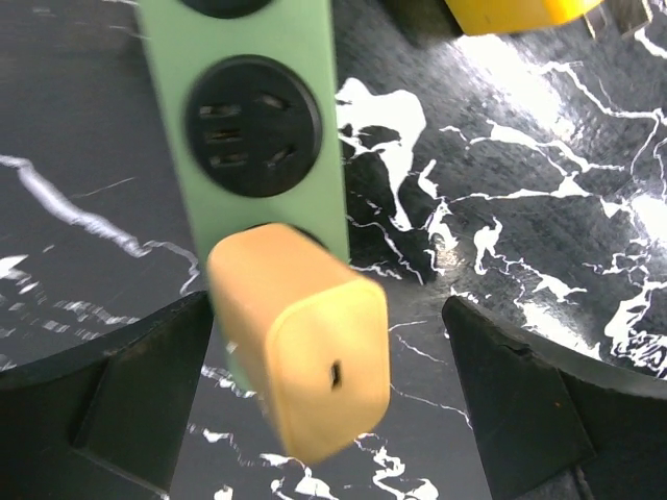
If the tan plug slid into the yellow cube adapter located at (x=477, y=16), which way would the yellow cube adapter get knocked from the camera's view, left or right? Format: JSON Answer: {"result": "right"}
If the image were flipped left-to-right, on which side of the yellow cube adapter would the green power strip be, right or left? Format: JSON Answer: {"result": "right"}
